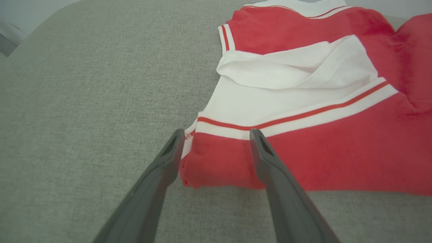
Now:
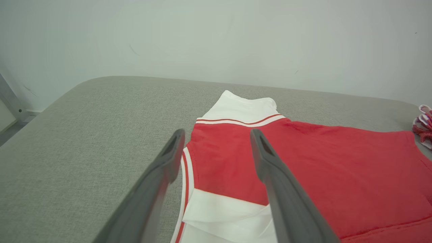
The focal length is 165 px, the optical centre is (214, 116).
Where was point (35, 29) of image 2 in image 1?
out of view
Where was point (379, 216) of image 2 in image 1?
out of view
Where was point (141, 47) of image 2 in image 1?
out of view
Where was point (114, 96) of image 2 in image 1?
[89, 29]
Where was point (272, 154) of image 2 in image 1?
on the gripper
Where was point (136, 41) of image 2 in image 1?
out of view
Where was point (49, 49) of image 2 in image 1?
out of view
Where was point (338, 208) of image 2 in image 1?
out of view
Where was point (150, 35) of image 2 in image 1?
out of view
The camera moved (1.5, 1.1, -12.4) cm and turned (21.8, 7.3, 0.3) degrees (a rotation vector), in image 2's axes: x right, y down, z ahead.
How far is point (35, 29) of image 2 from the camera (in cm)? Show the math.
Match in image 1: out of view, so can't triangulate
Depth by eye ≈ 48.8 cm
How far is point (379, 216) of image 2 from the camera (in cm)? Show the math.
Match in image 1: out of view, so can't triangulate
Depth by eye ≈ 17.9 cm
